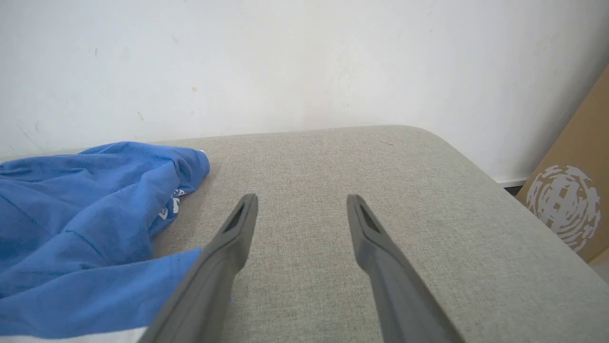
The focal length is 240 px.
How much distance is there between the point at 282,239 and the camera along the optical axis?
20.6 centimetres

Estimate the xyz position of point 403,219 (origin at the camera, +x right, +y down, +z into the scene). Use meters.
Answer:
(0.098, 0.048, 0.229)

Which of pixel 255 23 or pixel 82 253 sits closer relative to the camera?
pixel 82 253

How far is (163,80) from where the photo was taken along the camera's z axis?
0.444 metres

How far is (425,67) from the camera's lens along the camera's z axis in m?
0.476

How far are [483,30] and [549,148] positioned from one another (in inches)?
18.29

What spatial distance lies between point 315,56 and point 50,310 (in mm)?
466

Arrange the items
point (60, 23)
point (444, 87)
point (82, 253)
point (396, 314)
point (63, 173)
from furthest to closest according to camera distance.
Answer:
point (444, 87) > point (60, 23) > point (63, 173) > point (82, 253) > point (396, 314)

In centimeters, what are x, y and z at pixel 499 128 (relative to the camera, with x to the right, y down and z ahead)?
(50.6, -10.7, 58.9)

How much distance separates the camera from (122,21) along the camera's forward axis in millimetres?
379

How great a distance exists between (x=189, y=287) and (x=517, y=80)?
2.366 feet

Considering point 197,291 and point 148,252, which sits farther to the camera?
point 148,252

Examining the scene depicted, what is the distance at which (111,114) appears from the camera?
473 mm

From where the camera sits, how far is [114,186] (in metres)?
0.215

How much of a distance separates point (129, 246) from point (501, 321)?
265 mm

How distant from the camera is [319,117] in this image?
0.523 m

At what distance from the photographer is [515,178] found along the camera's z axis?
28.00 inches

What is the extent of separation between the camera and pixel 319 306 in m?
0.163

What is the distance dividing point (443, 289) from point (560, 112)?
0.727 meters

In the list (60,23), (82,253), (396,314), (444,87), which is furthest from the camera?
(444,87)

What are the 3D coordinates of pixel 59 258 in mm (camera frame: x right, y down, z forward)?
(-145, 52, 134)

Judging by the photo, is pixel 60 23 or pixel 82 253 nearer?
pixel 82 253

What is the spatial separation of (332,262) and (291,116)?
1.255ft
